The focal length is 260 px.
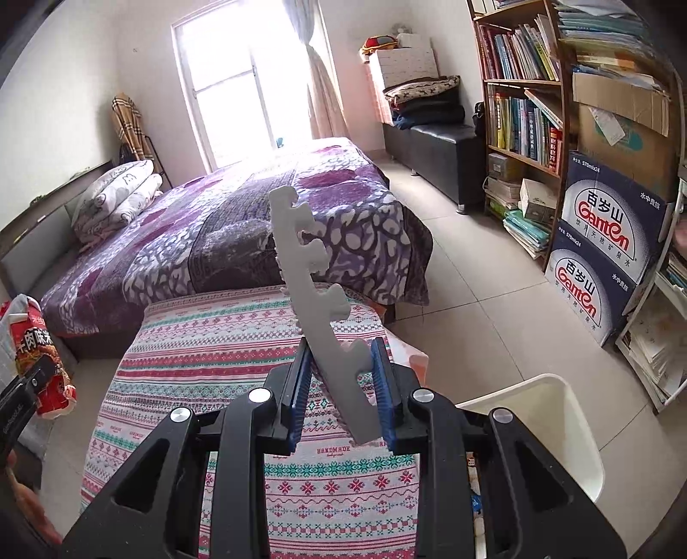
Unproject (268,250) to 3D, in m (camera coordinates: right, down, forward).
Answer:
(-0.170, -0.068, 0.579)

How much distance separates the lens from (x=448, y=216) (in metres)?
1.230

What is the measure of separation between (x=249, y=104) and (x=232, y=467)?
2.795 meters

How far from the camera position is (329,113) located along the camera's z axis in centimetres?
204.6

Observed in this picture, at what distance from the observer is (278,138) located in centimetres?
229.2

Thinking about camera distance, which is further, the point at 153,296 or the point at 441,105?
the point at 441,105

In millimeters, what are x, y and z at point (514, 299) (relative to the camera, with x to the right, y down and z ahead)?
(557, 61, 733)

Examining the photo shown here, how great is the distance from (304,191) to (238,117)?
212.6 cm

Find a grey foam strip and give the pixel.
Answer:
(318,310)

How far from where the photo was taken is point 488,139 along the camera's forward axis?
93.1 cm

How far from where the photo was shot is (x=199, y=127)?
2.050 meters

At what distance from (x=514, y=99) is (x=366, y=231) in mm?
874

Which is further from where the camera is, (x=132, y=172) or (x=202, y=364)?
(x=132, y=172)

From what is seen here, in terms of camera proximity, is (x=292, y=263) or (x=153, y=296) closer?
(x=292, y=263)

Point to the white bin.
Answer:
(554, 413)

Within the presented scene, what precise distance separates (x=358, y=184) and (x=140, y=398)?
29.14 inches

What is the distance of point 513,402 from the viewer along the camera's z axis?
0.287m

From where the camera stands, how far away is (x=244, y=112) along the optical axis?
2077 mm

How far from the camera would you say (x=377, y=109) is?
2010 millimetres
